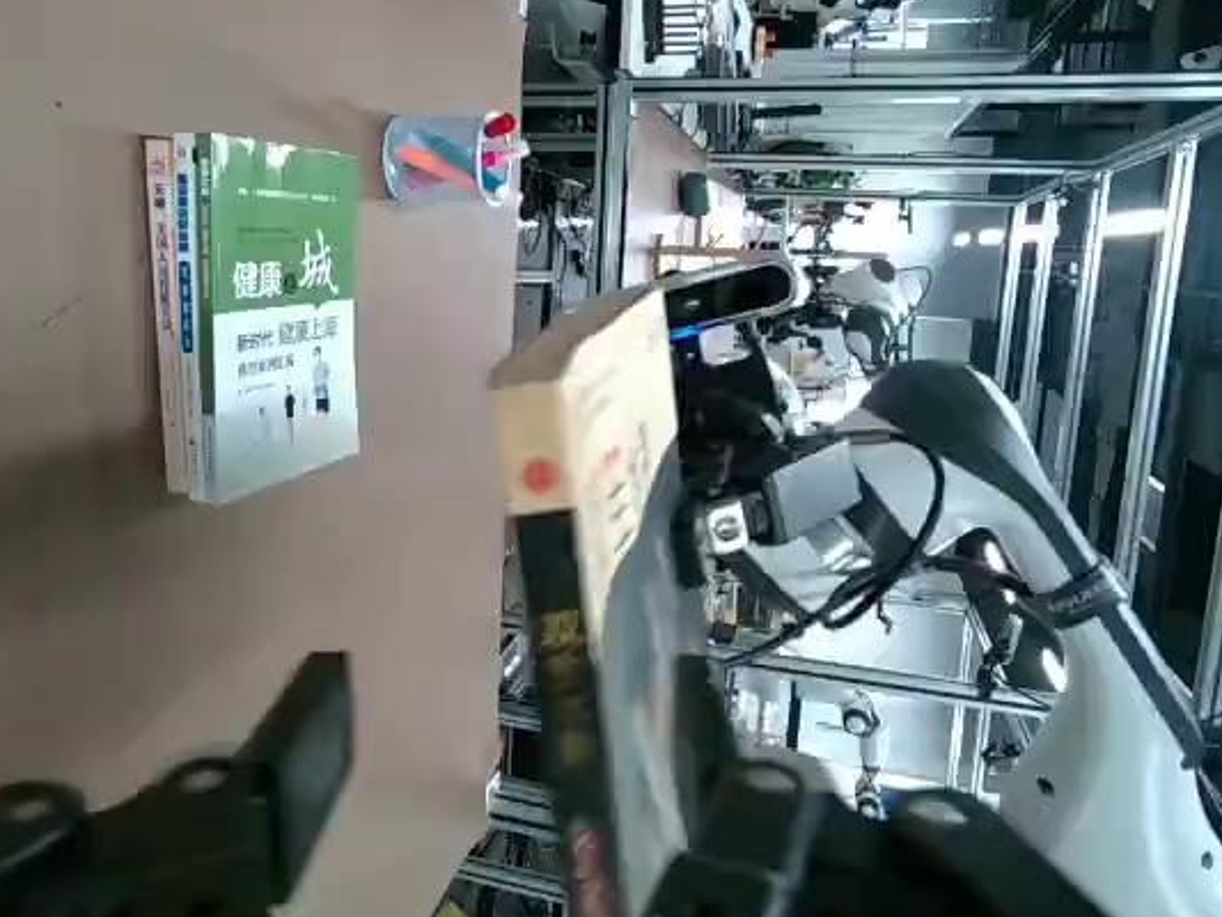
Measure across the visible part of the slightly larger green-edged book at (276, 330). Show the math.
True span ≈ 23.6 cm
Opposite edges: (276, 143), (276, 482)
Span in pixels = 482 - 143 = 339 px
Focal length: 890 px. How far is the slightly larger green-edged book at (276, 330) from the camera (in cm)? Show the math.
Depth = focal length × true span / span in pixels = 890 × 23.6 / 339 = 62.0 cm
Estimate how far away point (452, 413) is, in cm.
104.5
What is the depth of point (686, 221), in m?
2.481
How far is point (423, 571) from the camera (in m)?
1.001
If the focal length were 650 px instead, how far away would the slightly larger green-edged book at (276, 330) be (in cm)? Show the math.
Depth = focal length × true span / span in pixels = 650 × 23.6 / 339 = 45.3 cm
